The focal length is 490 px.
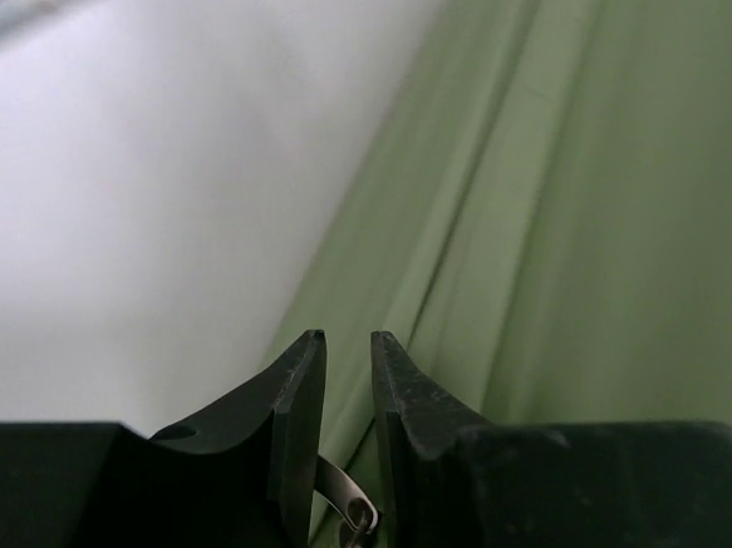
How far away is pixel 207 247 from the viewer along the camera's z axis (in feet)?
0.786

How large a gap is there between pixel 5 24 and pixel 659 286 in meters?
0.295

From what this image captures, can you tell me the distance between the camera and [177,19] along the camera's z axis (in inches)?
9.48

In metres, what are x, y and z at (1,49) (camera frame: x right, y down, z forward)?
(-0.154, -0.095, 0.208)

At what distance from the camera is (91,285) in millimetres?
219

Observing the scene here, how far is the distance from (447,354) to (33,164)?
193 millimetres

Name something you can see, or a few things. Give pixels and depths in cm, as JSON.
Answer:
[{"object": "green shell", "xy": [565, 228], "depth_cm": 21.7}]

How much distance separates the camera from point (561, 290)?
0.207 metres

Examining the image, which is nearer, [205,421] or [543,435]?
[543,435]

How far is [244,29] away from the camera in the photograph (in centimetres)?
25.5

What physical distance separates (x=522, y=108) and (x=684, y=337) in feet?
0.398

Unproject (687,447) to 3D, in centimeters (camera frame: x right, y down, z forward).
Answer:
(2.2, 1.2, 3.3)

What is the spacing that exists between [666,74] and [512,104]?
0.077 metres

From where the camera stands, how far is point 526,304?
206mm

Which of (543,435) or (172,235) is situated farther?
(172,235)

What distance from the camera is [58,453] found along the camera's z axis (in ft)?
0.108

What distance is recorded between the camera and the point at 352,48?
0.279 metres

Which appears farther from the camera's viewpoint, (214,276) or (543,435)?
(214,276)
